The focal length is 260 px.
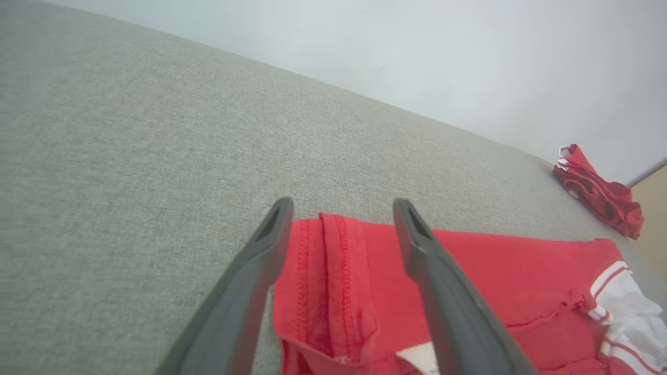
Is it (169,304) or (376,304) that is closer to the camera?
(169,304)

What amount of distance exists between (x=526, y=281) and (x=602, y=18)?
0.694 m

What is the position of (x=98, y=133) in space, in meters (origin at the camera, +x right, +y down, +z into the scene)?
(-0.153, -0.042, 0.156)

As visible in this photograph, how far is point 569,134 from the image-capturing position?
2.459 ft

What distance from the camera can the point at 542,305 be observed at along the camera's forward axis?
0.678ft

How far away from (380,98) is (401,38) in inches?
4.96

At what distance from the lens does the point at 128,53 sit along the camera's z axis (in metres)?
0.226

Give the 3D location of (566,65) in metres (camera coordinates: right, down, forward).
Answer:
(0.562, -0.322, 0.581)

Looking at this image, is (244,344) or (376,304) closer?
(244,344)

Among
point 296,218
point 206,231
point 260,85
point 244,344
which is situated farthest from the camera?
point 260,85

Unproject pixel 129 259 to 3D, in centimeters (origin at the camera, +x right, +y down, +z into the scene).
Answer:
(-10.1, 3.0, 12.0)

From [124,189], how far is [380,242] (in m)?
0.160

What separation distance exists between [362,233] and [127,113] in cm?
18.8

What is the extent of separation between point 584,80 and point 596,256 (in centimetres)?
60.7

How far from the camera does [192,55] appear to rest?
0.872 ft

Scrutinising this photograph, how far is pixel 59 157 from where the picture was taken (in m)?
0.138

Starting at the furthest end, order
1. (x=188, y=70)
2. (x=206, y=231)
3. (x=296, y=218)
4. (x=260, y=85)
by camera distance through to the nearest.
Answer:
(x=260, y=85), (x=188, y=70), (x=296, y=218), (x=206, y=231)

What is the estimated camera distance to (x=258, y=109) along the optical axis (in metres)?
0.233

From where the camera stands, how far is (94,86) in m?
0.183

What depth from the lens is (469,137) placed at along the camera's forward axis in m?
0.423

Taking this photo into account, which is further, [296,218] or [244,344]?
[296,218]

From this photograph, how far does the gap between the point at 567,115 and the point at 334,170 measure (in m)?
0.849

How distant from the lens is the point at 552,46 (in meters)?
0.542
